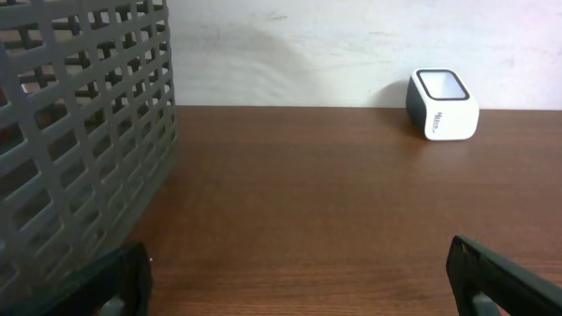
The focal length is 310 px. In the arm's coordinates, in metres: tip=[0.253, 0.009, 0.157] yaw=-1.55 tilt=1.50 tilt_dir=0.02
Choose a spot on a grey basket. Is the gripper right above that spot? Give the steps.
Grey basket: pixel (88, 122)
Going straight down, the gripper lands: below the image
Gap right in the image ≈ -0.161 m
Gap up in the image ≈ 0.141 m
Image right, in the arm's axes = (cos(yaw), sin(yaw)) = (cos(-1.55), sin(-1.55)) = (0.021, -1.000)
Image up, in the arm's axes = (-sin(yaw), cos(yaw)) = (1.000, 0.021)
Move = gap right × image right + gap up × image up = -0.161 × (0.021, -1.000) + 0.141 × (1.000, 0.021) = (0.138, 0.164) m
Goal = tip + move = (0.253, 0.009) + (0.138, 0.164) = (0.391, 0.173) m
Length of the move = √(0.138² + 0.164²) = 0.214 m
Lined up (within 0.02 m)? 0.214 ≥ 0.02, so no
